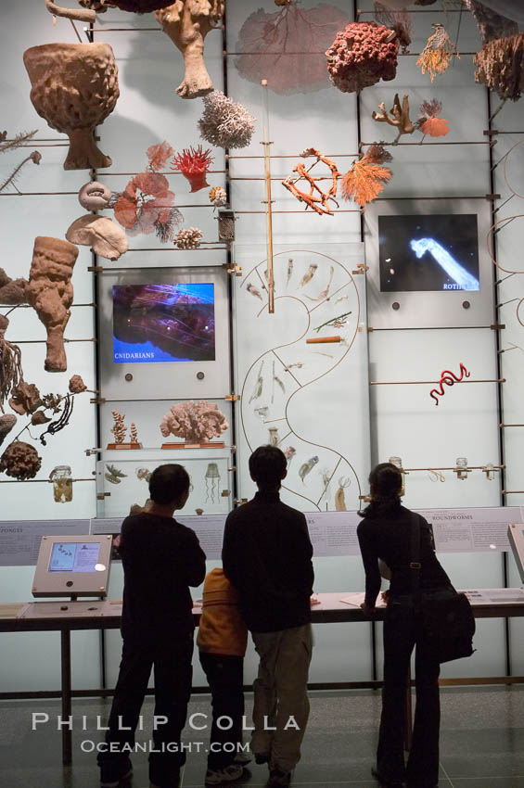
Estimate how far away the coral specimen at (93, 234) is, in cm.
452.7
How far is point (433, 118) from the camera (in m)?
4.887
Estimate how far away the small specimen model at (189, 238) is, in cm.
481.2
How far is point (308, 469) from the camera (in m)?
4.910
